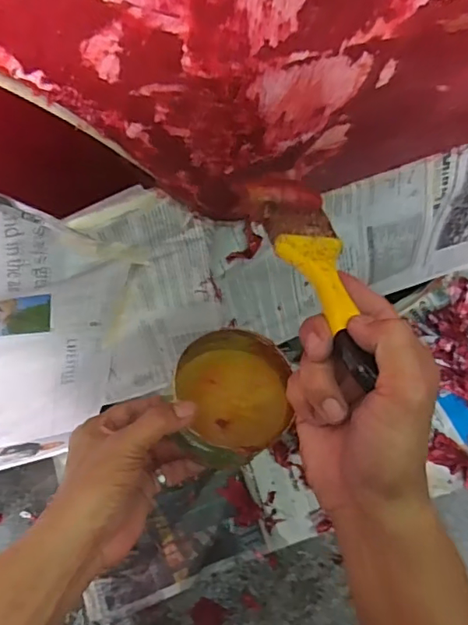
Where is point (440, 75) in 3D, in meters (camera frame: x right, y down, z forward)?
(0.147, -0.166, 0.384)

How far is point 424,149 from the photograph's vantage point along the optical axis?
50.8 cm

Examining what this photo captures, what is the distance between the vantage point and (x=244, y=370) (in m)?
0.43

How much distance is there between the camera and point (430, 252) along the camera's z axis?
646 mm

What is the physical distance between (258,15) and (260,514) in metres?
0.58

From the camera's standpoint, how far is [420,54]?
35.4 cm

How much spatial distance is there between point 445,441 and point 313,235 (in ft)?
1.65

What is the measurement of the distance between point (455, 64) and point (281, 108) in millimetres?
134

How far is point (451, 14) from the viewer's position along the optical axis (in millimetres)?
335

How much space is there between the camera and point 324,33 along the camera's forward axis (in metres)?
0.31

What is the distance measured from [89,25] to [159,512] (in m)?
0.61

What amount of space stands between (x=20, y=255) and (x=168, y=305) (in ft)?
0.51

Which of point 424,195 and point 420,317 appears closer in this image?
point 424,195

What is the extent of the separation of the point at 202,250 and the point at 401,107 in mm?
189

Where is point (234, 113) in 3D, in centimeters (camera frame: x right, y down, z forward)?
(0.1, -12.1, 33.5)

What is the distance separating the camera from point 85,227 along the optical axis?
1.215 feet

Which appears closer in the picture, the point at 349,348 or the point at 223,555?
the point at 349,348

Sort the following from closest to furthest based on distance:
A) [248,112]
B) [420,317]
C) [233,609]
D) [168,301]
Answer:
[248,112]
[168,301]
[233,609]
[420,317]

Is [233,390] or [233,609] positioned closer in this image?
[233,390]

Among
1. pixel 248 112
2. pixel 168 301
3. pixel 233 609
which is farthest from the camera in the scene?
pixel 233 609

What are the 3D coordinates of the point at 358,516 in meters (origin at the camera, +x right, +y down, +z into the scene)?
(0.066, 0.109, 0.263)

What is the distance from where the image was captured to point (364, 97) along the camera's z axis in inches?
14.69

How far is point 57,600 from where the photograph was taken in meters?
0.31
